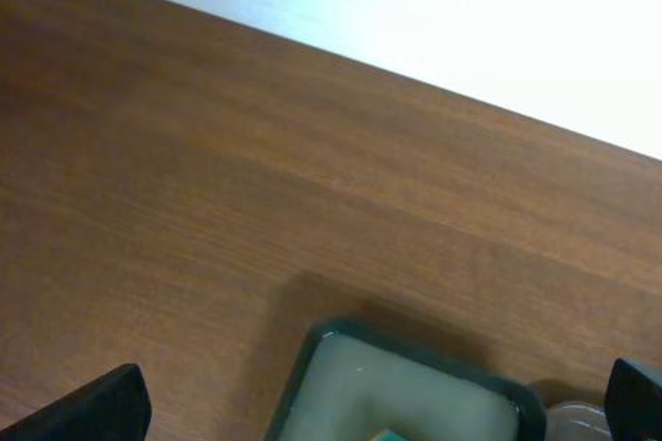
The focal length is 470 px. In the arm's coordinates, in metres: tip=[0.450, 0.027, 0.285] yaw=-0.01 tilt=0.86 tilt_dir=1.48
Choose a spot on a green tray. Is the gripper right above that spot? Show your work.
Green tray: at (337, 340)
Spot straight below the gripper: (340, 411)
Error right in the picture ~ -0.006 m
Error up in the picture ~ 0.054 m
Picture right, in the arm's axes = (cos(yaw), sin(yaw)) = (cos(-0.01), sin(-0.01)) = (1.000, -0.010)
Picture up, in the arm's axes = (-sin(yaw), cos(yaw)) = (0.010, 1.000)
Move = error right * picture right + error up * picture up = -0.006 * (1.000, -0.010) + 0.054 * (0.010, 1.000) = (-0.005, 0.054) m
New position = tip + move = (0.450, 0.027) + (-0.005, 0.054) = (0.445, 0.081) m
Length of the move = sqrt((-0.005)**2 + 0.054**2) = 0.054 m
Lined up (within 0.02 m)? 0.054 >= 0.02, so no
